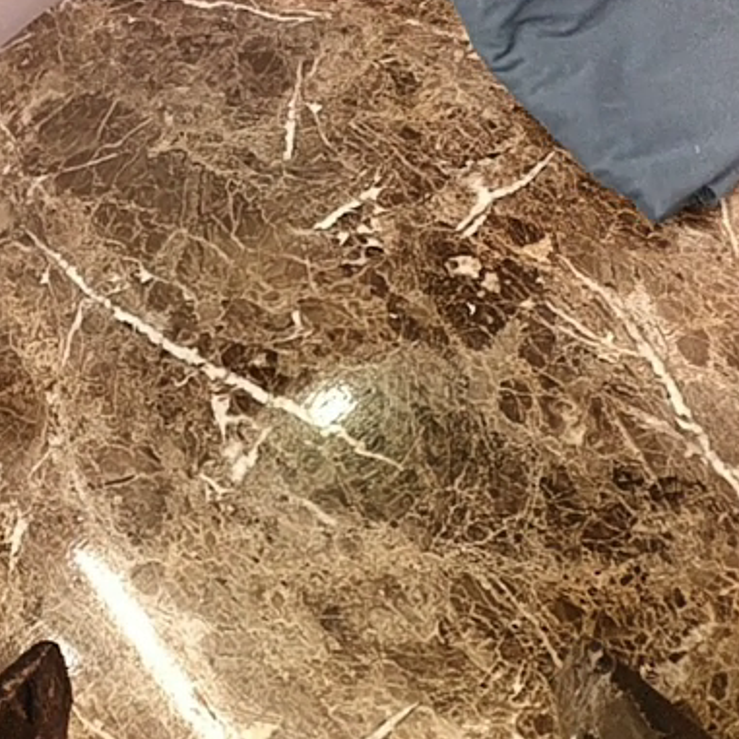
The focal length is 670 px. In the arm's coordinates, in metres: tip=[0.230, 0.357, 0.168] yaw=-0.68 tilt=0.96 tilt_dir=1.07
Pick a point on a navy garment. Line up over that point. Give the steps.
Navy garment: at (641, 33)
Spot straight below the gripper: (415, 672)
Offset right in the picture ~ 0.155 m
Offset up in the picture ~ 0.300 m
Picture right, in the arm's axes = (cos(yaw), sin(yaw)) = (cos(-0.68), sin(-0.68)) = (0.778, -0.629)
Picture up, in the arm's axes = (-sin(yaw), cos(yaw)) = (0.629, 0.778)
Move = offset right * picture right + offset up * picture up = 0.155 * (0.778, -0.629) + 0.300 * (0.629, 0.778) = (0.309, 0.136) m
New position = tip + move = (0.230, 0.357) + (0.309, 0.136) = (0.539, 0.493) m
Distance to move = sqrt(0.309**2 + 0.136**2) = 0.338 m
Lined up before the move (within 0.02 m)? 0.338 >= 0.02, so no
